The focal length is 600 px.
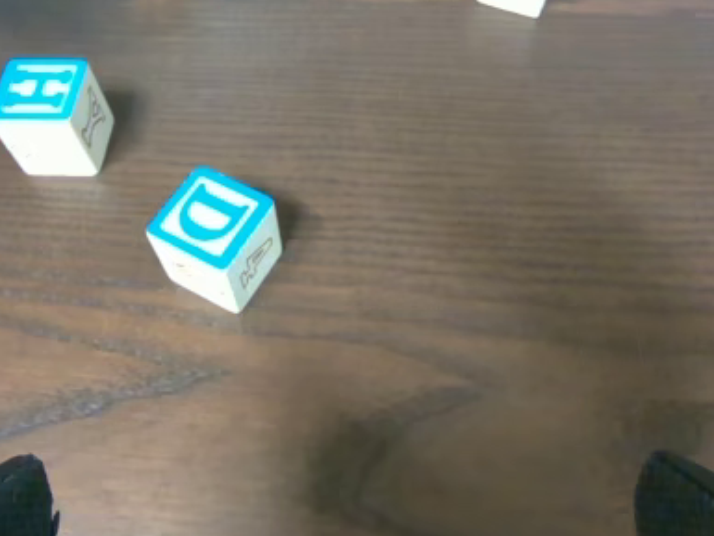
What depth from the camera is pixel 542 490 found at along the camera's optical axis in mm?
171

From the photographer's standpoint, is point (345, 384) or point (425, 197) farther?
point (425, 197)

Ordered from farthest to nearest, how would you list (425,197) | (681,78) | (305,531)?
(681,78) → (425,197) → (305,531)

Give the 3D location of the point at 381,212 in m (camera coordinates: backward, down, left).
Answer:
(-0.217, -0.020, -0.008)

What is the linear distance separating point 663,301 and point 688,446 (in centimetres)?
4.7

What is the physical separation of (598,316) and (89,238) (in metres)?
0.176

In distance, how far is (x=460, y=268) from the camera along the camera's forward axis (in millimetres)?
206

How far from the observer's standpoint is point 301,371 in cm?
18.8

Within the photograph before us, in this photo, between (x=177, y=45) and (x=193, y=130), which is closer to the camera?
(x=193, y=130)

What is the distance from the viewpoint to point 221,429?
0.179 metres

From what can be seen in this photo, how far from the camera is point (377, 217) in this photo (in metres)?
0.216

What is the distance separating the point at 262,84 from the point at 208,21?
0.047 m

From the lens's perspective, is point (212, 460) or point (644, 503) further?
point (212, 460)

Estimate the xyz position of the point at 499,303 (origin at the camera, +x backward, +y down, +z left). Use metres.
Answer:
(-0.200, 0.012, -0.047)

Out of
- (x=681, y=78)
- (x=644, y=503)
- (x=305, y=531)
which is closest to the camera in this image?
(x=644, y=503)

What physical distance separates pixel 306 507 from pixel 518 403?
70mm

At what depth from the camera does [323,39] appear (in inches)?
10.25

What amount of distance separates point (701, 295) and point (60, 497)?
21.0 cm

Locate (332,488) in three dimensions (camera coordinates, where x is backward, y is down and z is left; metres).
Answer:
(-0.171, 0.063, 0.007)

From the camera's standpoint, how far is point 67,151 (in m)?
0.211

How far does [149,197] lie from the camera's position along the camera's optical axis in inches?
8.63

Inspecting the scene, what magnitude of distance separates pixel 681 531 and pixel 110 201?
20.1cm

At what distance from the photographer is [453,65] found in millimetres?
253
